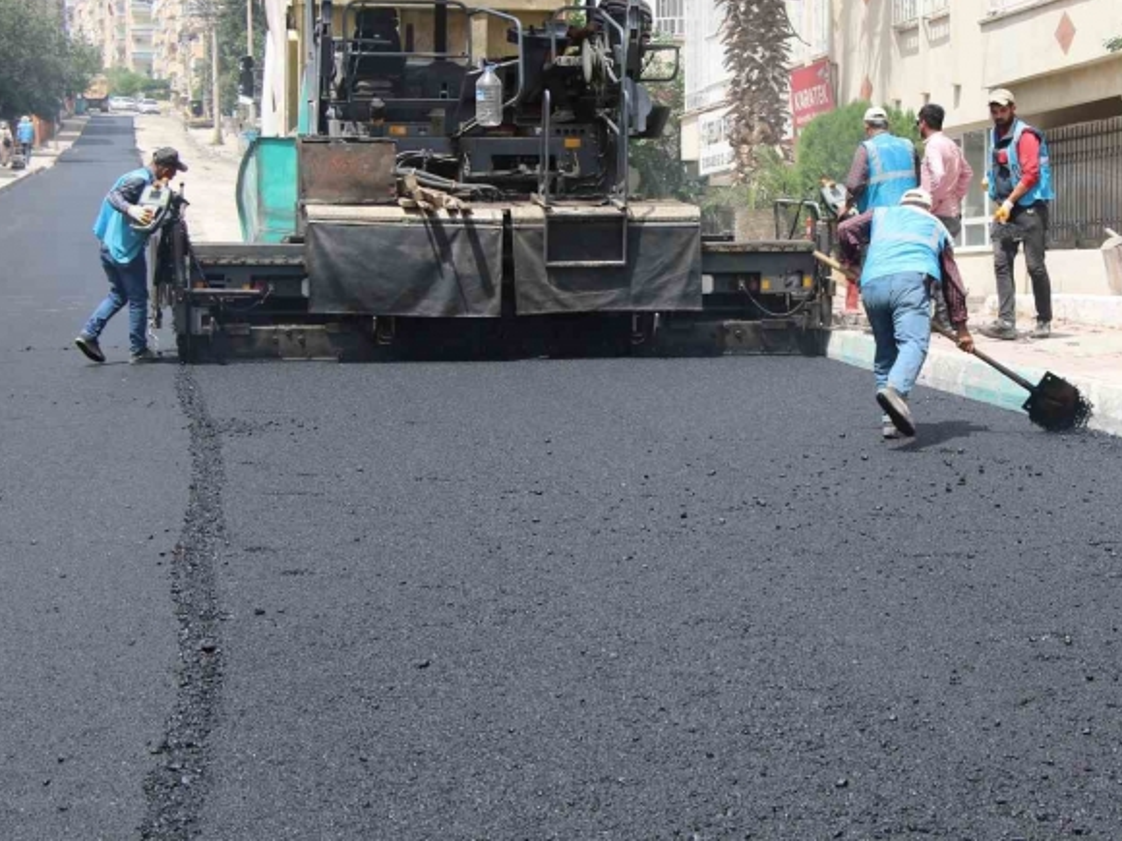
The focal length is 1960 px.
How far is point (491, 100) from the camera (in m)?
12.500
